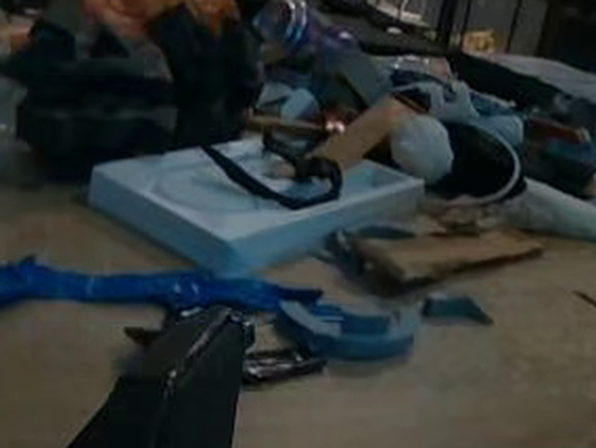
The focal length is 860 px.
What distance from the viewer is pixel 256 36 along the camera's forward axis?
59.4 cm

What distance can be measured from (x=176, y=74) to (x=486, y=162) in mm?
226

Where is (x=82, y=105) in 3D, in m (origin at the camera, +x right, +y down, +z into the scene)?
(-0.122, -0.068, 0.509)

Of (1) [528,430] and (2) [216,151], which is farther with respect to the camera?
(2) [216,151]

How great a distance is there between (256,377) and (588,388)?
0.505ft

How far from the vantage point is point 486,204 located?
0.56 m

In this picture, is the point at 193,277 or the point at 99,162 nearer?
the point at 193,277

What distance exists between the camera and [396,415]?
33.6 centimetres

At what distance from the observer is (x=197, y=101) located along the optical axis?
1.749 feet

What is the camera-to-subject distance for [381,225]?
0.50 meters

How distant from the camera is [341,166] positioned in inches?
20.93

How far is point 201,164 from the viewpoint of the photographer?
0.50m

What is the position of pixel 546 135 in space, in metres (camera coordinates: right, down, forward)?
(0.200, -0.072, 0.662)

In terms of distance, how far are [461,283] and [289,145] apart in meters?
0.16

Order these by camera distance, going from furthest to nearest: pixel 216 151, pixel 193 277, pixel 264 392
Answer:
pixel 216 151, pixel 193 277, pixel 264 392

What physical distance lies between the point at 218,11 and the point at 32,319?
37.4 centimetres

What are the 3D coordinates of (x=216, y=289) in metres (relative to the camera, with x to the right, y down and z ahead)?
(-0.036, 0.030, 0.400)

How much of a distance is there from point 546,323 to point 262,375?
0.17 metres

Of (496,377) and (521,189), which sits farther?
(521,189)

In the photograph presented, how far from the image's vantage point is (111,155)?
0.51 meters

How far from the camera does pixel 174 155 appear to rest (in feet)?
1.67

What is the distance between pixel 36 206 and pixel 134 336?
0.13 metres

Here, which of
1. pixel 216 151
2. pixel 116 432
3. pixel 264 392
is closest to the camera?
pixel 116 432
